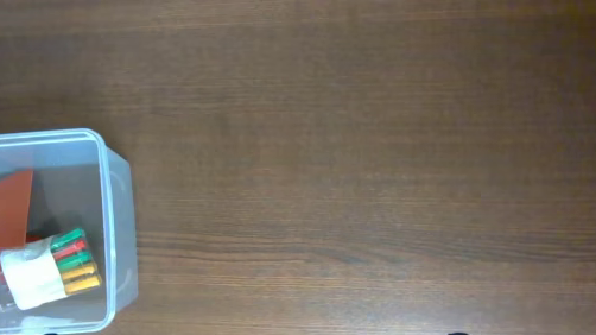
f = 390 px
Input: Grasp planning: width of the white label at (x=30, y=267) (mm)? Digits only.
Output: 52
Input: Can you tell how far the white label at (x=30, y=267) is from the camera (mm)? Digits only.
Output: 400
